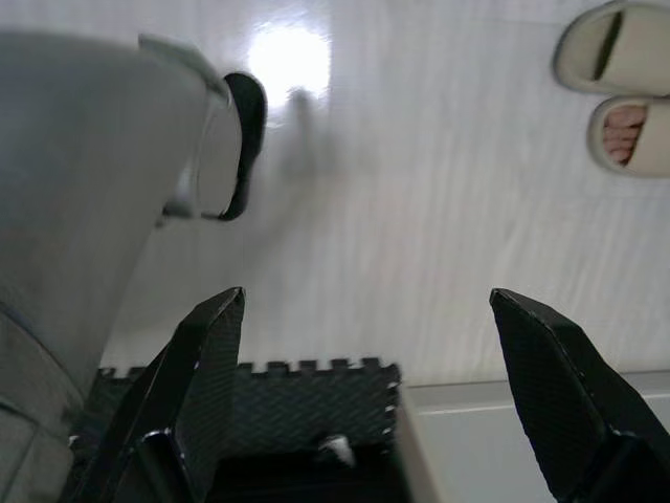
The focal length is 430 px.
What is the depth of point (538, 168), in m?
0.62
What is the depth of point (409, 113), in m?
0.58
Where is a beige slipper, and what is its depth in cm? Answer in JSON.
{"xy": [650, 159], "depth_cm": 57.1}
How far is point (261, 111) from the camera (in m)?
0.55
